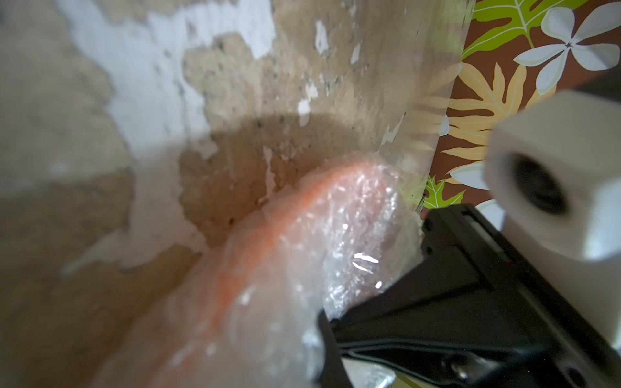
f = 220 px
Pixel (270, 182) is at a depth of 2.6in.
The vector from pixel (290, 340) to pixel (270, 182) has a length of 1.7in.
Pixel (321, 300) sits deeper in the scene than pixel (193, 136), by 1.4in.
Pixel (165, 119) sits 1.6in from the camera.
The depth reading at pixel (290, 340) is 2.4in.
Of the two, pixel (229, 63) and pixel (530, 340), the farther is pixel (530, 340).
